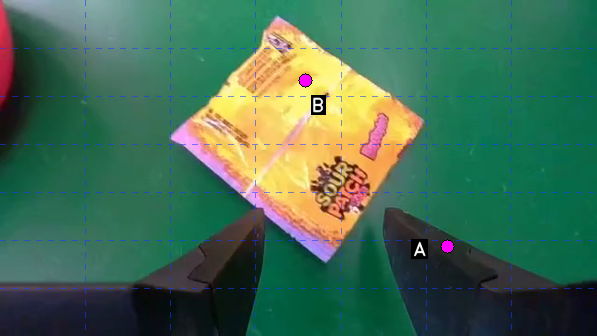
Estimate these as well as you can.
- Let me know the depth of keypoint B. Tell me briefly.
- I'd estimate 0.137 m.
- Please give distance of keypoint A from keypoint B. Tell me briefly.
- Somewhere around 0.092 m.
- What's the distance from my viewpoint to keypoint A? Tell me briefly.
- It's about 0.075 m away.
